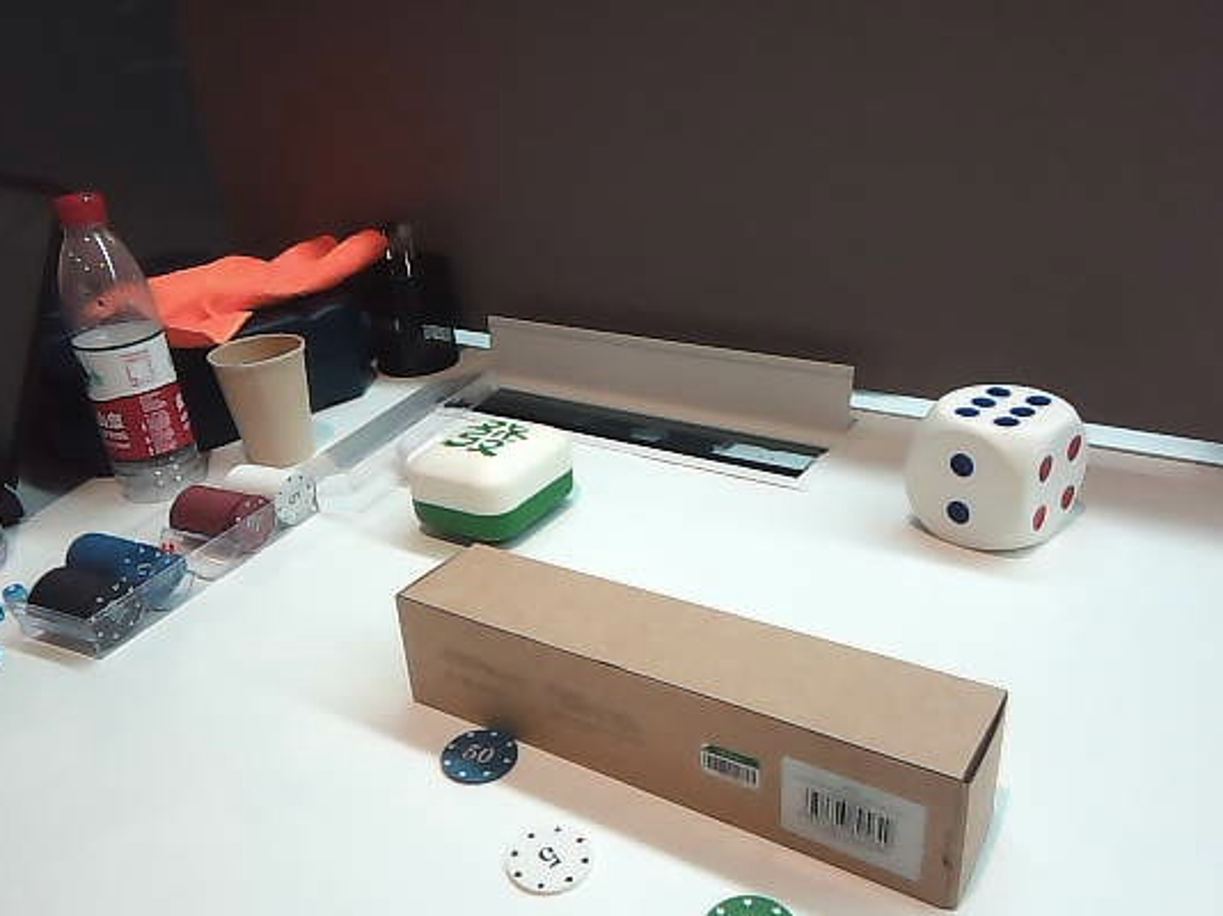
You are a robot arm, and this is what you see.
If a spotlight crossed the photo starting at the left edge, would it light the brown cardboard box at (855,756) after or before lighting the centre?

After.

To push the brown cardboard box at (855,756) off the farther of the photo's left and right edges, which side of it do I poke, left or right?

Right.

